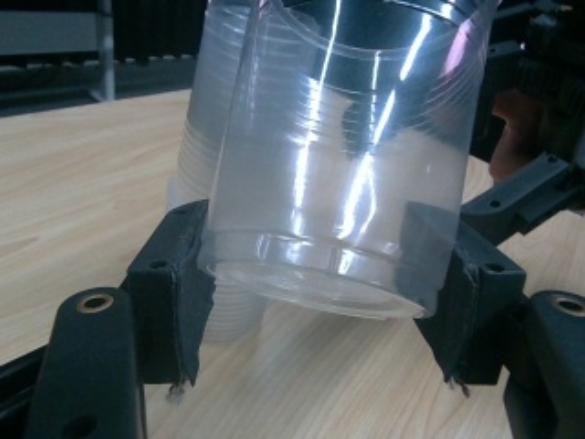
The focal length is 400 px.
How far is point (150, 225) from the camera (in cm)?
32.6
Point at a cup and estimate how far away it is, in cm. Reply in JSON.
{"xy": [333, 220], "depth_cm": 7.3}
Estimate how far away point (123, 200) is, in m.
0.346
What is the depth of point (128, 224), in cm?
32.3
